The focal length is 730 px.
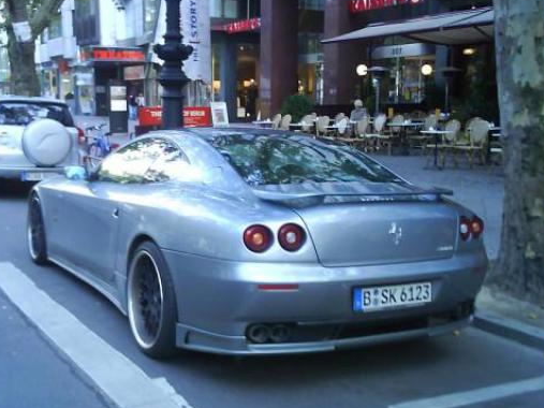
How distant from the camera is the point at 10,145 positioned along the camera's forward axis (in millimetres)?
11875

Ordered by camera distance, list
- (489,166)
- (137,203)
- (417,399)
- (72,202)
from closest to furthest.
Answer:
1. (417,399)
2. (137,203)
3. (72,202)
4. (489,166)

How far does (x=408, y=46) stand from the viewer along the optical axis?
25409mm

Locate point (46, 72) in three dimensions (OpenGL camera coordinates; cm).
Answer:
(-1830, 1067, -5991)

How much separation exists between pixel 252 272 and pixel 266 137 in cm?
168

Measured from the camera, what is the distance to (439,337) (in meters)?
5.36

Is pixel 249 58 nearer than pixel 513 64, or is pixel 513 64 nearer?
pixel 513 64

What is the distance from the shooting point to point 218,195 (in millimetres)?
4545

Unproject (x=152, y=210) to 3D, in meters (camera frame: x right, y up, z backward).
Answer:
(-0.79, -0.05, -4.87)

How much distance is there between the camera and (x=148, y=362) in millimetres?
4744

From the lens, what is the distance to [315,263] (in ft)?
13.5

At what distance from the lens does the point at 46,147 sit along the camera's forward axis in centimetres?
1143

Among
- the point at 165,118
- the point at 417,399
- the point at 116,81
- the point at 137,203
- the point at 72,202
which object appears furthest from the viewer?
the point at 116,81

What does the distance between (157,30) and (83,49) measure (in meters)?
11.0

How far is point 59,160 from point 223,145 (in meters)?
7.22

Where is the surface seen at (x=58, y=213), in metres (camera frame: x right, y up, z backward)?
(-1.97, -0.08, -6.77)

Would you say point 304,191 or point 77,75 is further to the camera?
point 77,75

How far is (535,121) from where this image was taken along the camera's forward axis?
5.78 m

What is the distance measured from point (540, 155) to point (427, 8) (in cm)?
1942

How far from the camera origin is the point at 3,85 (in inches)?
2940

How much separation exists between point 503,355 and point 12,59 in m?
19.6

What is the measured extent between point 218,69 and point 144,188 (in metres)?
31.4
